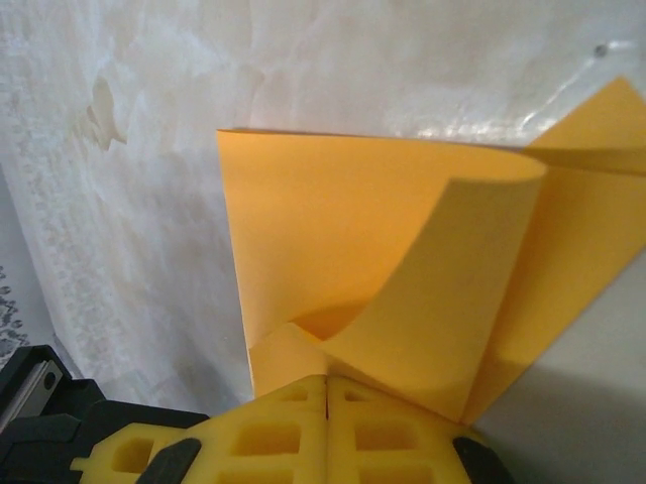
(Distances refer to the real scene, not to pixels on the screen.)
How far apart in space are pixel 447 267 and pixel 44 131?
0.969 feet

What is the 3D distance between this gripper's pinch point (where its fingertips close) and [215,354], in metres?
0.065

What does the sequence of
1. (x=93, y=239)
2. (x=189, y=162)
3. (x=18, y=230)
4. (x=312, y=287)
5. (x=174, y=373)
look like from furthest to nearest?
(x=18, y=230)
(x=93, y=239)
(x=174, y=373)
(x=189, y=162)
(x=312, y=287)

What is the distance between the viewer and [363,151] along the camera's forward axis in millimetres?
67

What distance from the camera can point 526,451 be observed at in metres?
0.061

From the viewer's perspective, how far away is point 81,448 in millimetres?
113

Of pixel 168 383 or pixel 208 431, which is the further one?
pixel 168 383

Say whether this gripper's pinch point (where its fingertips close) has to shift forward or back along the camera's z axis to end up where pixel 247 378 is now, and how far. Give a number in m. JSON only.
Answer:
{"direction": "forward", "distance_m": 0.036}

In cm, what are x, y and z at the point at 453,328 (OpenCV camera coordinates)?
(2.1, 1.4, 6.5)

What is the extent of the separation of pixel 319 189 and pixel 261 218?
0.074 feet

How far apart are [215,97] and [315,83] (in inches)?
1.43

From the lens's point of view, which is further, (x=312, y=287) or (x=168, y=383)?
(x=168, y=383)

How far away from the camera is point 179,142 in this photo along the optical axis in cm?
11.9

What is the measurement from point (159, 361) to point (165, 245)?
0.083m

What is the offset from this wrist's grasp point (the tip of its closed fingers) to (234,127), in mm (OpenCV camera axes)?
(-22, -64, 1)

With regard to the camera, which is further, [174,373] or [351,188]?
[174,373]

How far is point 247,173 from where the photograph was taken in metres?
0.094

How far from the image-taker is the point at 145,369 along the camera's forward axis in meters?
0.234

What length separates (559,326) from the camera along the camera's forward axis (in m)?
0.052

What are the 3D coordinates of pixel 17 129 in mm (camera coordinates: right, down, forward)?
(-267, -102, 343)

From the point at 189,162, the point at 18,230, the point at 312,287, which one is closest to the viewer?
the point at 312,287

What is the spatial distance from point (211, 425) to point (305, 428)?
16 millimetres

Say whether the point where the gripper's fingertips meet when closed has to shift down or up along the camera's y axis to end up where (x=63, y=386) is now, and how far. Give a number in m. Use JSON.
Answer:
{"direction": "down", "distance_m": 0.019}

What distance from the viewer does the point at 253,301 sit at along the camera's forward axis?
0.108m

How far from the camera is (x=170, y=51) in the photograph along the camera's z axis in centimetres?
10.8

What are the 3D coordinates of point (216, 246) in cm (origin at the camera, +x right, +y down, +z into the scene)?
(-3.2, 0.0, 11.9)

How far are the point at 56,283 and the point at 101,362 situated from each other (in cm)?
14.3
